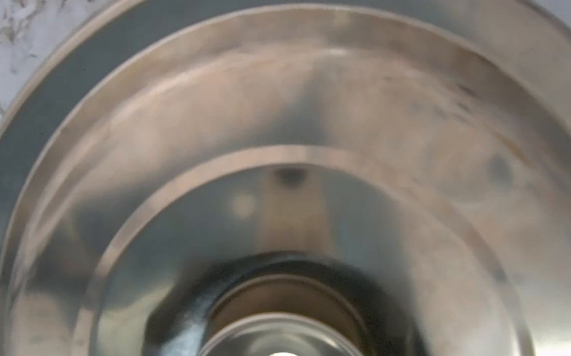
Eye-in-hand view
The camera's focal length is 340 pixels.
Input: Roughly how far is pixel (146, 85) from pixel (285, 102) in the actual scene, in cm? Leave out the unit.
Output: 4.5
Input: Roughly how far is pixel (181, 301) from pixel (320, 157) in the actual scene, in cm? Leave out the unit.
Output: 5.8
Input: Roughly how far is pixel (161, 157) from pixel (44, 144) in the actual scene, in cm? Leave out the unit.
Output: 4.4
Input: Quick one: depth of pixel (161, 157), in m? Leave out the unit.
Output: 0.105
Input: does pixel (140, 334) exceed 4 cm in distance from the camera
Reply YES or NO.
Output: YES
